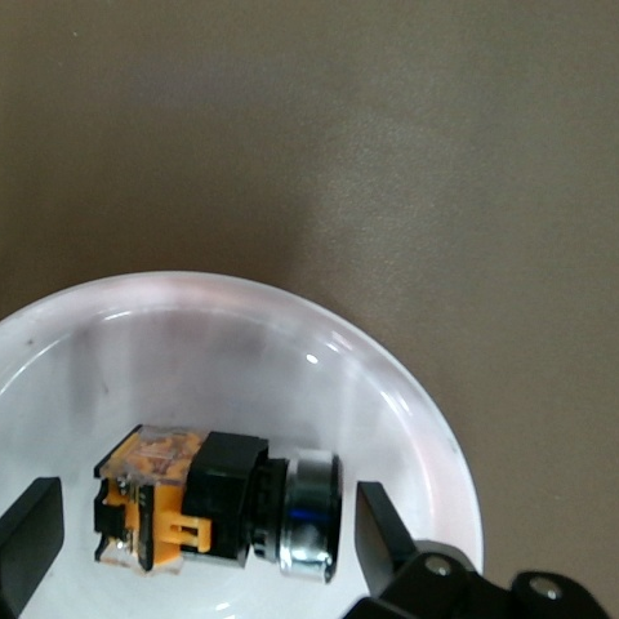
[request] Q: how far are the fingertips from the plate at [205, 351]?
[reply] 0.048 metres
